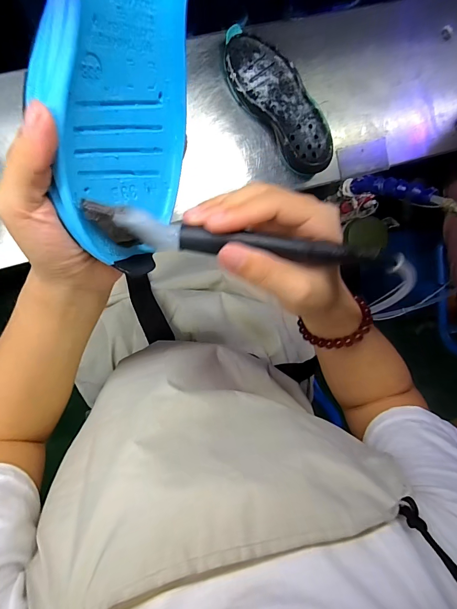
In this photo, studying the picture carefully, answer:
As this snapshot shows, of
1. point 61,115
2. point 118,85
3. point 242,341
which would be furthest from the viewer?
point 242,341

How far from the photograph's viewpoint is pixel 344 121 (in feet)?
1.778

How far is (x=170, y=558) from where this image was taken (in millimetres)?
151

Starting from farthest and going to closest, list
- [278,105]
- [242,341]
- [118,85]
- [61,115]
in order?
[278,105]
[242,341]
[118,85]
[61,115]

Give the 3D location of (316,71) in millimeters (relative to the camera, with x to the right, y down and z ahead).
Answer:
(134, -353, 521)

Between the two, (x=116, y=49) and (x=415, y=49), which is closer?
(x=116, y=49)

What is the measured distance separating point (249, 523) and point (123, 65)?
242mm

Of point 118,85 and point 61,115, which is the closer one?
point 61,115

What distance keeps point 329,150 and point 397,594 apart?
50.7cm

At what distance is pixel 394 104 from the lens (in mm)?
553

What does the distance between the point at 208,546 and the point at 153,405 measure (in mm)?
106

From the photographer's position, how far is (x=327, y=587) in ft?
0.518

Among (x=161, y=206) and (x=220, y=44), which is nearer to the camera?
(x=161, y=206)

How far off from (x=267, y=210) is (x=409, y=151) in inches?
19.82

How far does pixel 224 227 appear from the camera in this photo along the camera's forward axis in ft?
0.609

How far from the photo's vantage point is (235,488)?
178mm

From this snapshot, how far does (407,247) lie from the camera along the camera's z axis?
1.219 m

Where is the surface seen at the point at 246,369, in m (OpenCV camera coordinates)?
(0.020, 0.070, 0.371)

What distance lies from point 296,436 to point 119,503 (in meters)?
0.118

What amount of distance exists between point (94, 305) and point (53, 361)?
2.23 inches

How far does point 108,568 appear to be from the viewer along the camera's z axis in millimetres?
153

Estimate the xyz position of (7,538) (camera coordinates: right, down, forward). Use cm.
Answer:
(-12.4, 13.2, 19.3)

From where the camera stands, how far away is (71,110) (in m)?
0.169
